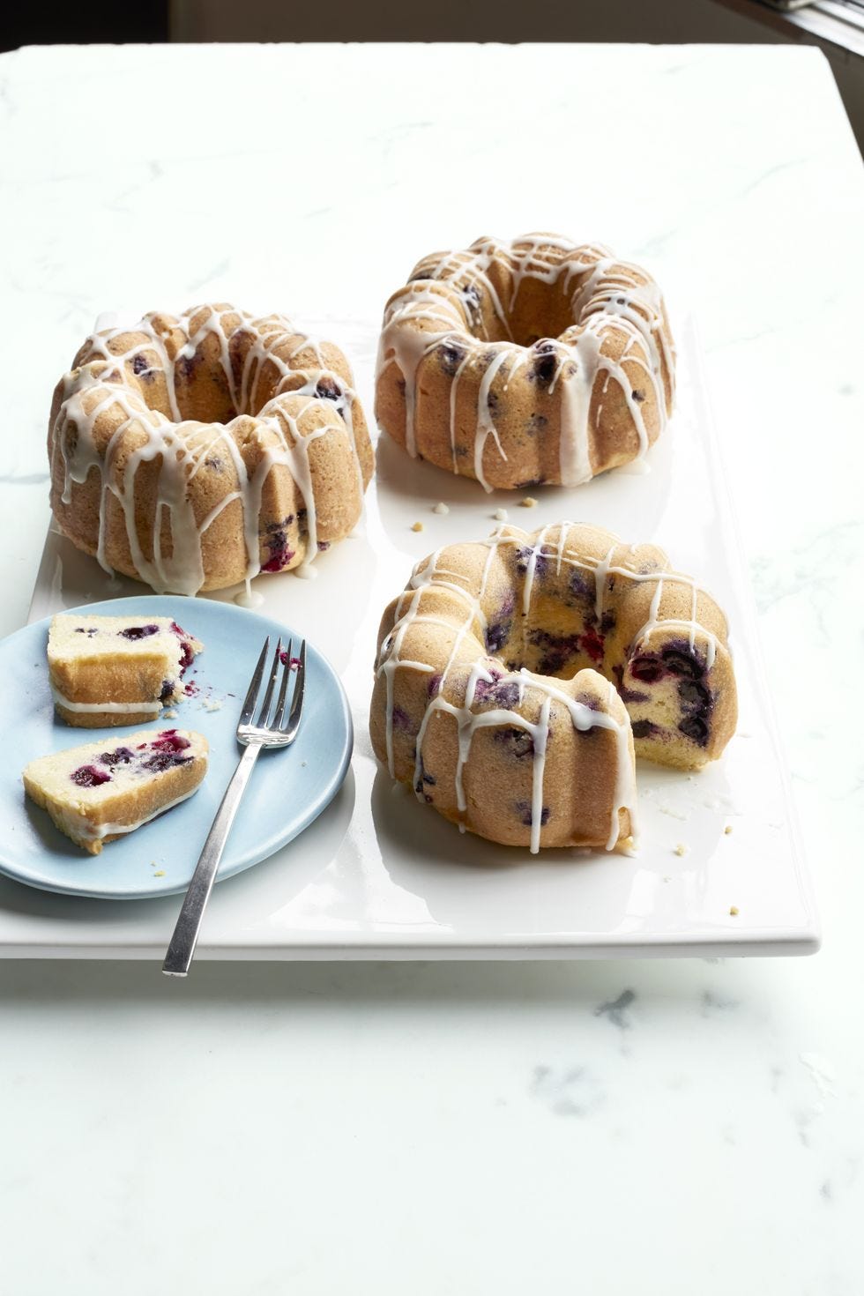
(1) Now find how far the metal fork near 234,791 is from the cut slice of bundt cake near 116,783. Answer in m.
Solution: 0.046
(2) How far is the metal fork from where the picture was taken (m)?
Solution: 0.884
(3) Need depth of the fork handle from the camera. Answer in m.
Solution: 0.853
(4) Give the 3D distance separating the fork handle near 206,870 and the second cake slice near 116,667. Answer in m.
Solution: 0.116
